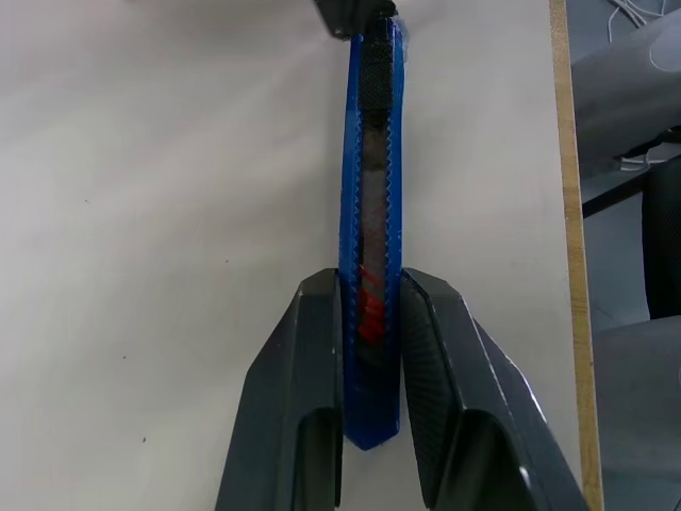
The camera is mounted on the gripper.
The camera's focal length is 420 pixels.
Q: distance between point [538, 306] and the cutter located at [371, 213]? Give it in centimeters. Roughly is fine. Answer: Roughly 5 cm
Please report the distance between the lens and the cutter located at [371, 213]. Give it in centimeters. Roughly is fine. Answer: Roughly 10 cm
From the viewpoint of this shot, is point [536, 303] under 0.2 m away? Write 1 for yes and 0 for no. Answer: 1
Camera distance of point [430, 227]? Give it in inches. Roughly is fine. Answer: Roughly 5 in
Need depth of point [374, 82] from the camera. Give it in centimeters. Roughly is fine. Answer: Roughly 11 cm
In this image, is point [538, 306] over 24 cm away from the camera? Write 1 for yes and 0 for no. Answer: 0
